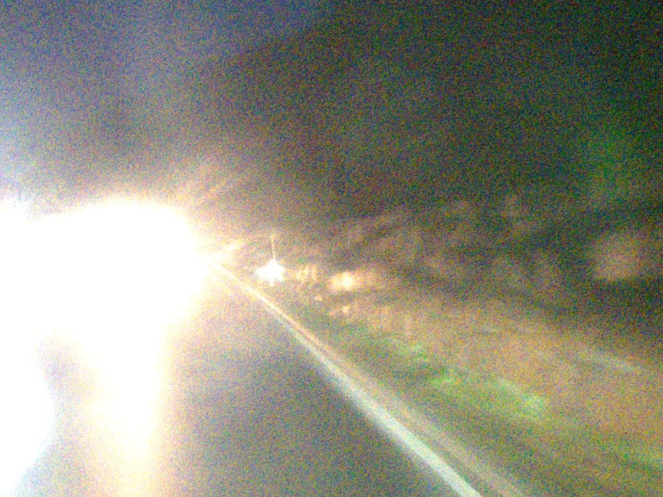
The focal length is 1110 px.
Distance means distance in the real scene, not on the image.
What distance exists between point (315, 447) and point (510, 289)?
12.0ft

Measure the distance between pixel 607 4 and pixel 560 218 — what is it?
533 inches

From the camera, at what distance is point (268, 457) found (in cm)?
811

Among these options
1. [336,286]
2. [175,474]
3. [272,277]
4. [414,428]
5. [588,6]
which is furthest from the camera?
[272,277]

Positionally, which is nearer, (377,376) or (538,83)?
(377,376)

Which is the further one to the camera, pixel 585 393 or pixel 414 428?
pixel 414 428

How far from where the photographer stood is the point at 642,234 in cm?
821

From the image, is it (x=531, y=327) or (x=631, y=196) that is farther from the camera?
(x=531, y=327)

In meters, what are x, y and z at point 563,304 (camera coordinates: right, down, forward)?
(2.04, 0.47, 9.99)

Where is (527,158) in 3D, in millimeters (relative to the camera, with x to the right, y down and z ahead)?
(4073, -1802, 23563)

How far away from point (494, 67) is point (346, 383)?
16.6 meters

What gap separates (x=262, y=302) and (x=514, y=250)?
1956 centimetres

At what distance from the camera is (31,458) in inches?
309

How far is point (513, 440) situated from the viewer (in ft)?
28.1

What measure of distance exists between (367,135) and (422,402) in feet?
132

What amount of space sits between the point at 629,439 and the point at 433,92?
28.5 m

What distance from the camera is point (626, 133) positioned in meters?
20.3

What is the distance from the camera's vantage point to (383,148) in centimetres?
4628

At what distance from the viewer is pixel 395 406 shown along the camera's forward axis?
423 inches

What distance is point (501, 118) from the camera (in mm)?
28504

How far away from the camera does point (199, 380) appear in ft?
42.2

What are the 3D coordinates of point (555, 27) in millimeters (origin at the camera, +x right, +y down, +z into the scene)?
(4784, -4507, 24202)

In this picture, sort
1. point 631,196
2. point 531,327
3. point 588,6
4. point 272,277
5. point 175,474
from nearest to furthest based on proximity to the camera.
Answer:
point 175,474 → point 631,196 → point 531,327 → point 588,6 → point 272,277
